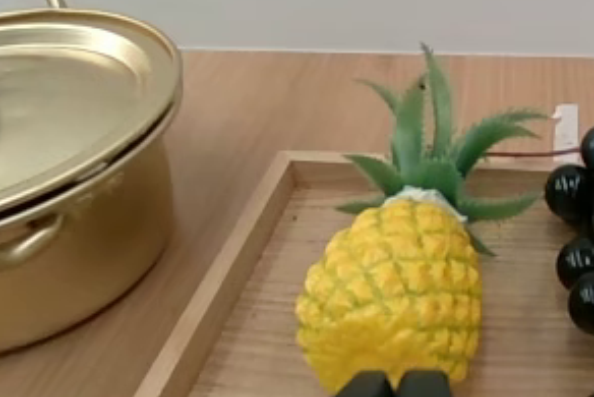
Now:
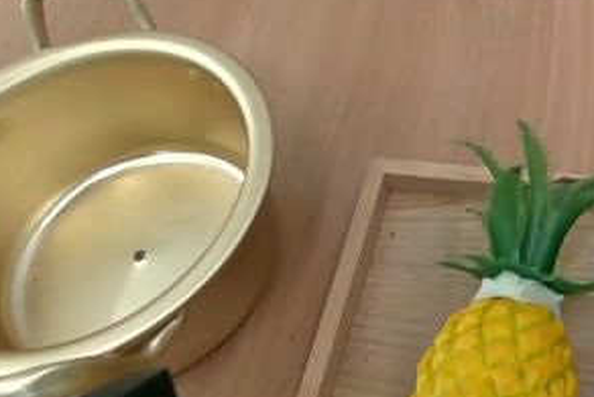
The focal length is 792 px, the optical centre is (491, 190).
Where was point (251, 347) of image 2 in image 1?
[126, 320]
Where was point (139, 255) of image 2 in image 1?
hidden
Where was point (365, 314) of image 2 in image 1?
[258, 280]
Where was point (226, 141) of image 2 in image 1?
hidden
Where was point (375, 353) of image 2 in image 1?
[265, 311]
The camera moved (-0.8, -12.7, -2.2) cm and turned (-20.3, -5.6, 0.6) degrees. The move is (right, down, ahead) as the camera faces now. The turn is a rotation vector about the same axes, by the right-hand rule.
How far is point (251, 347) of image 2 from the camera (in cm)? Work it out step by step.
Match in image 1: (126, 320)
Lens distortion: small
Corrected for the turn = (126, 320) rotated by (20.3, 5.6, -0.6) degrees = (215, 40)
Parallax in y = 40 − 347 = -307 px
Pixels from centre = 40 − 190 = -150 px
Depth = (focal length × move down − pixels from centre × move ahead) ÷ parallax = (792 × (-12.7) − (-150) × (-2.2)) ÷ (-307) = (-10058.4 − 330) ÷ (-307) = -10388.4 ÷ (-307) = 33.8 cm
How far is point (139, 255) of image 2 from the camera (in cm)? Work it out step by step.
Match in image 1: hidden, so can't triangulate
Estimated depth ≈ 37.1 cm
